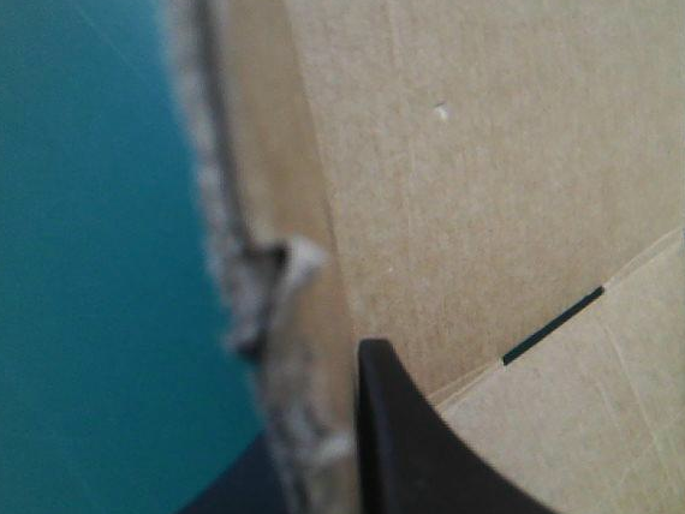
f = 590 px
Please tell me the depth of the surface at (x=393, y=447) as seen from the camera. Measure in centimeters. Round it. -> ~8 cm
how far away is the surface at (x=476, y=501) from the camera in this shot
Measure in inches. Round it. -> ~3 in
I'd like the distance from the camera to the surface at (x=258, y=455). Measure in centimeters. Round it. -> ~8 cm
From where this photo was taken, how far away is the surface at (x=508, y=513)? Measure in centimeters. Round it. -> ~6 cm
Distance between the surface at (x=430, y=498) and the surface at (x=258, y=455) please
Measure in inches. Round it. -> ~1 in
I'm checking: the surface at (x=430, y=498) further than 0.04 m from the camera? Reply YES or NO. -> YES
